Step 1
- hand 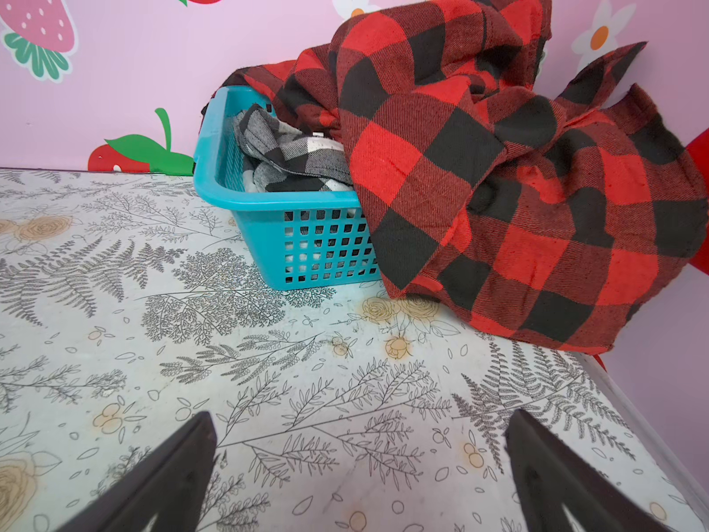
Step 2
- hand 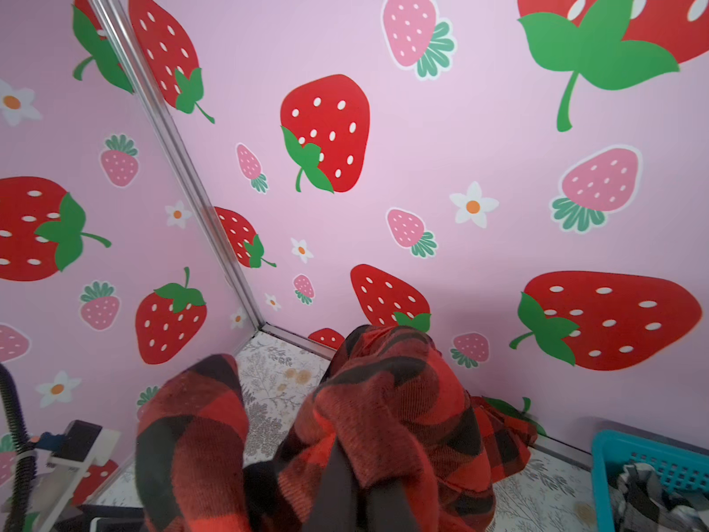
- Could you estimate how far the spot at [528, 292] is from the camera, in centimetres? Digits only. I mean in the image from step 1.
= 21.4
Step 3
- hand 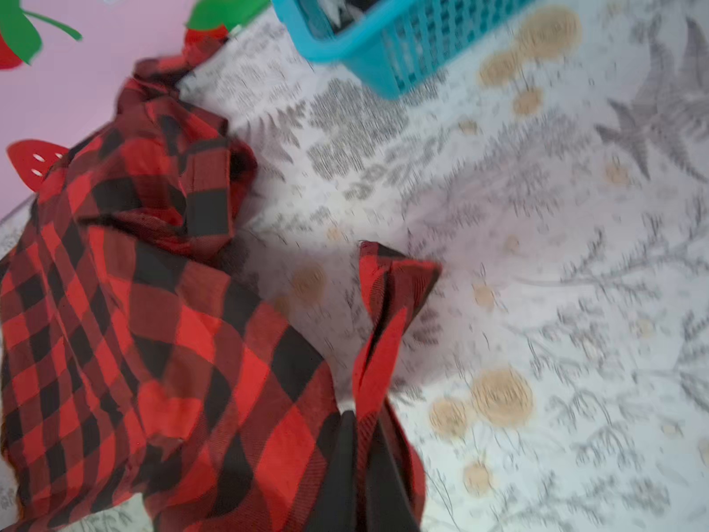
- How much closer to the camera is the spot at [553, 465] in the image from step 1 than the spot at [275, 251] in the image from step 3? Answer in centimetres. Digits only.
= 24.1
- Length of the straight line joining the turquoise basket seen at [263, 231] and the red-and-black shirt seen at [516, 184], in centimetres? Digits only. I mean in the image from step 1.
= 17.4
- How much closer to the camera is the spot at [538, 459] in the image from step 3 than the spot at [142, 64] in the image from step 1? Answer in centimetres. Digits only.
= 16.5
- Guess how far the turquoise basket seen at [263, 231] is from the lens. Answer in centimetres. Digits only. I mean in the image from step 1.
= 20.0
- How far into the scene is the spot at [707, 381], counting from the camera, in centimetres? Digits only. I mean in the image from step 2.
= 36.2
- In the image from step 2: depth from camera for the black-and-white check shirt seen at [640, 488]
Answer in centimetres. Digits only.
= 40.2
